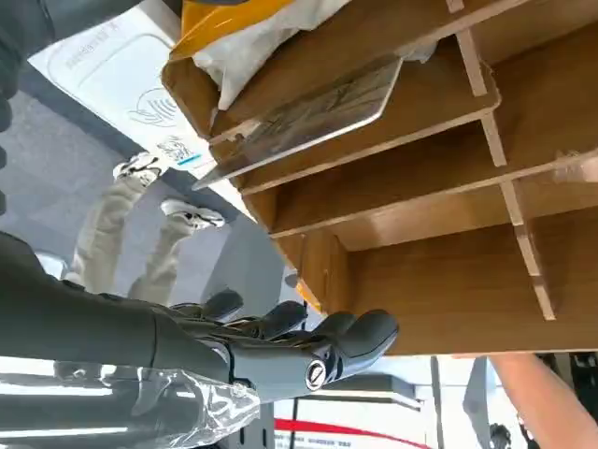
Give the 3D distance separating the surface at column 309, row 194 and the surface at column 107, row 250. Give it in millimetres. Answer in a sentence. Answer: The distance of the surface at column 309, row 194 from the surface at column 107, row 250 is about 1400 mm.
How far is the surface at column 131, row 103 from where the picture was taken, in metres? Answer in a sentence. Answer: From the viewpoint of this photo, the surface at column 131, row 103 is 0.220 m away.
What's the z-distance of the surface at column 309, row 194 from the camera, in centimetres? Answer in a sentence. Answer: From where the picture was taken, the surface at column 309, row 194 is about 19.0 cm away.
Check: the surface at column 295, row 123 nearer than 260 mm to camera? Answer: Yes
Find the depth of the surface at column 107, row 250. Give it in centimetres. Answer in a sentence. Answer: The camera sees the surface at column 107, row 250 at a depth of 140.4 cm.
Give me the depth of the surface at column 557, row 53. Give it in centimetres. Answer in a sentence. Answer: The range from the camera to the surface at column 557, row 53 is 14.8 cm.
